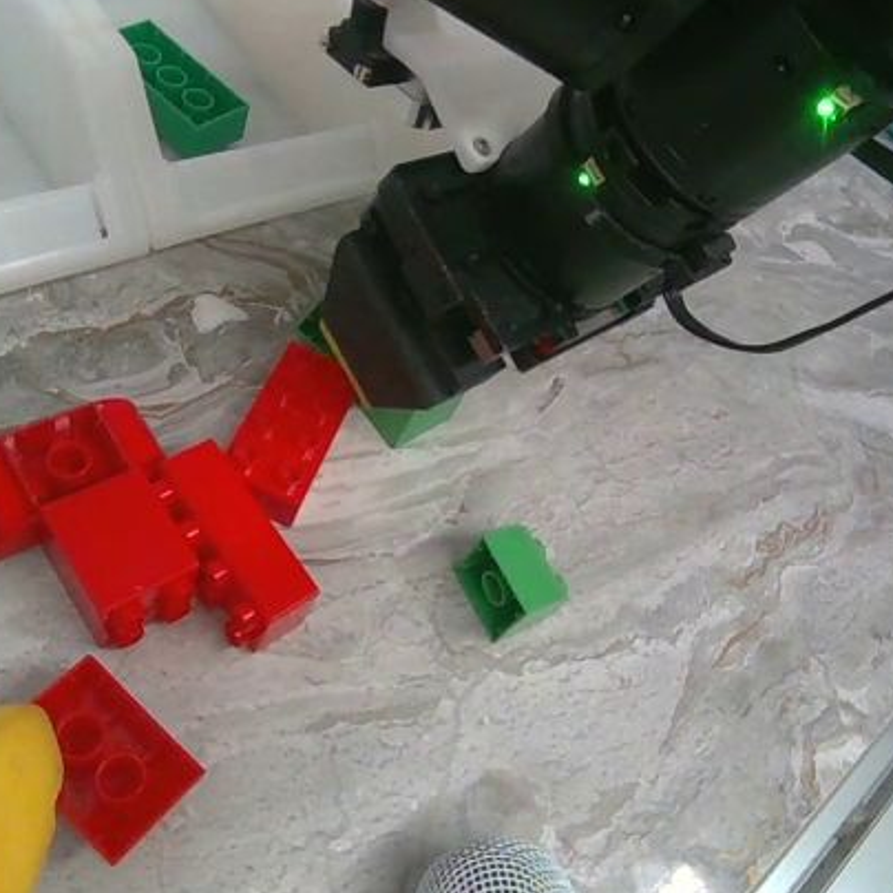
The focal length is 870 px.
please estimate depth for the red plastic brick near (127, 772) I'd estimate 23.5 cm.
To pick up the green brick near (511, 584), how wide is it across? My estimate is 3.4 cm.
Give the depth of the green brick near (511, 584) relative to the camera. About 29.8 cm from the camera.
